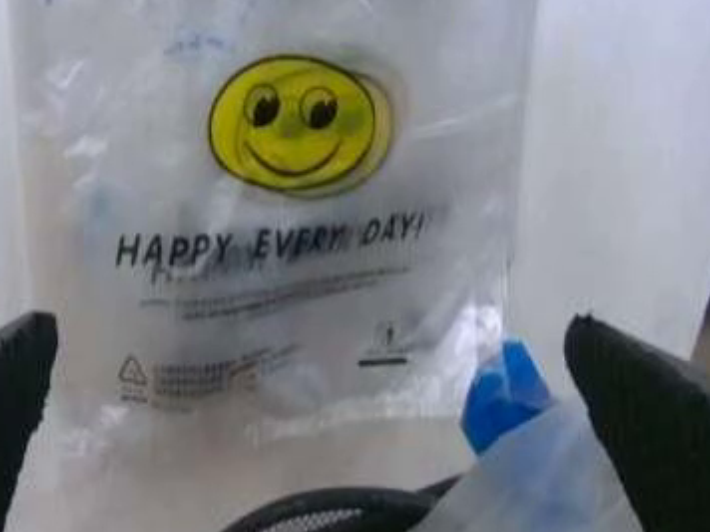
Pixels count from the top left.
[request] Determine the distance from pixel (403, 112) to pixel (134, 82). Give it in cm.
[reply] 17.6 centimetres
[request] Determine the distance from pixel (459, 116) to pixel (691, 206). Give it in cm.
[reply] 33.8 centimetres
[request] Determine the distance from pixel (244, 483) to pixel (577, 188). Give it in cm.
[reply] 34.1 centimetres
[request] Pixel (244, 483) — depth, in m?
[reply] 0.524 metres
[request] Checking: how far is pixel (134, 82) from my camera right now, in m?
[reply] 0.349 metres
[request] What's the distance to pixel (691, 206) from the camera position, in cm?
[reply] 69.0 centimetres
